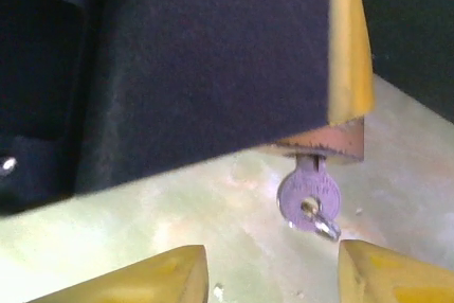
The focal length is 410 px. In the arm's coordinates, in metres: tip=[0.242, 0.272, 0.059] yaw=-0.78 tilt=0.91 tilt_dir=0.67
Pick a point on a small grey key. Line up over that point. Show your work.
Small grey key: at (306, 197)
Going straight down, the gripper lands at: (251, 278)
Offset right in the picture ≈ 0.006 m
Offset up in the picture ≈ 0.013 m
Picture right, in the arm's axes = (cos(yaw), sin(yaw)) = (cos(-0.78), sin(-0.78)) = (0.711, -0.703)
Picture up, in the arm's axes = (-sin(yaw), cos(yaw)) = (0.703, 0.711)
Move = offset right · picture right + offset up · picture up = 0.006 · (0.711, -0.703) + 0.013 · (0.703, 0.711) = (0.013, 0.005) m
Target = tip + move = (0.242, 0.272) + (0.013, 0.005) = (0.255, 0.277) m
Length of the move = √(0.013² + 0.005²) = 0.014 m
Lined up before the move (within 0.02 m)? 0.014 < 0.02, so yes
